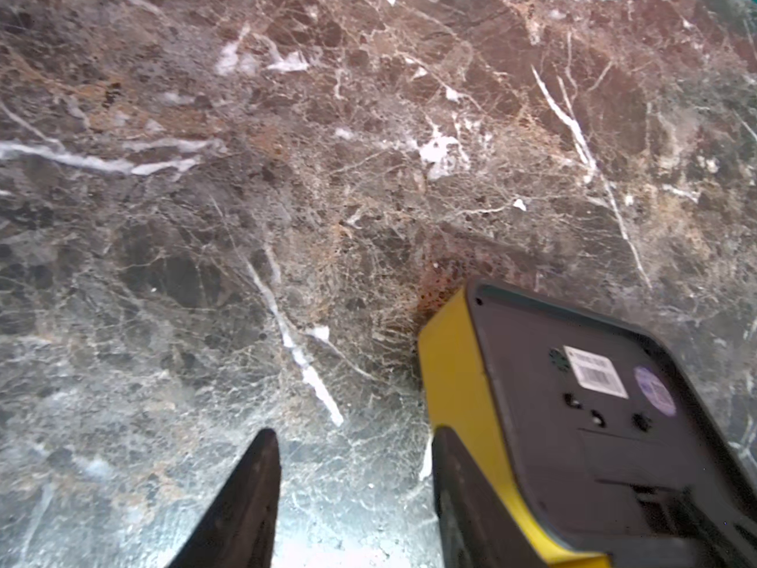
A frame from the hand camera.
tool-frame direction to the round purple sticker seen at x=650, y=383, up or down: down
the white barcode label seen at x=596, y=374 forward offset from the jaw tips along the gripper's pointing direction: 7 cm
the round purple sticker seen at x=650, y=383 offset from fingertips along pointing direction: 8 cm
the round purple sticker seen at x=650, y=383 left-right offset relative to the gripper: 15 cm to the right
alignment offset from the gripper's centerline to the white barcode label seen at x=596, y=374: 12 cm to the right and 5 cm down
